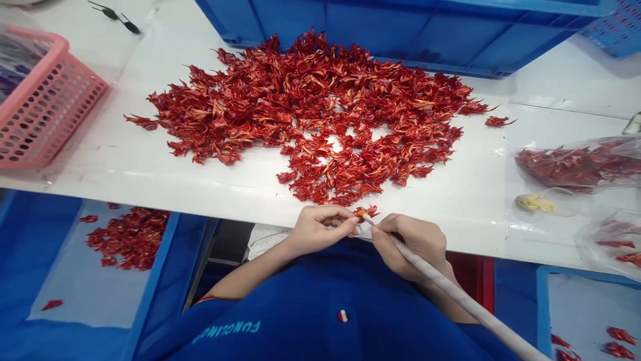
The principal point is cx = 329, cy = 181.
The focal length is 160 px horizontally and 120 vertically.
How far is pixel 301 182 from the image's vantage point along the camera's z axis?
25.6 cm

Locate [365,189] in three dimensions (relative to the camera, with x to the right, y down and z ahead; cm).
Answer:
(5.6, 1.7, 24.3)

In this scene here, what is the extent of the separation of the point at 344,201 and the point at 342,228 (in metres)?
0.061

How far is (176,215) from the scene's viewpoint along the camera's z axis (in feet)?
1.202

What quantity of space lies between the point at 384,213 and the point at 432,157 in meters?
0.157

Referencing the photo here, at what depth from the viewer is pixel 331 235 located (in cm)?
19.6

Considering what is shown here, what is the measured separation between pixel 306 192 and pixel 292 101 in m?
0.220

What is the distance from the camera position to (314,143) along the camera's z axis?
0.275m

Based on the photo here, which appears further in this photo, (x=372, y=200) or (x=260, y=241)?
(x=260, y=241)

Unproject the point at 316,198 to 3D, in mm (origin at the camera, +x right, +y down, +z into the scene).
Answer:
(-20, 36, 247)

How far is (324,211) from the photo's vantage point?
8.06 inches

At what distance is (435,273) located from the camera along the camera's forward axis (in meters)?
0.126

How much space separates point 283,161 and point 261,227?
0.217 m

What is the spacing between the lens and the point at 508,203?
275mm

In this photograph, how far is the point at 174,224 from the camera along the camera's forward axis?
0.366m

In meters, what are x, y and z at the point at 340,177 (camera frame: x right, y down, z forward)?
(0.017, -0.008, 0.247)

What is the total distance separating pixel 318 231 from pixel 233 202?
0.164 metres

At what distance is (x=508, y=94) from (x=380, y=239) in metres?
0.460

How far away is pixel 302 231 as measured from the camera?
0.205 meters

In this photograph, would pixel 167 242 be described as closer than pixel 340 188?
No
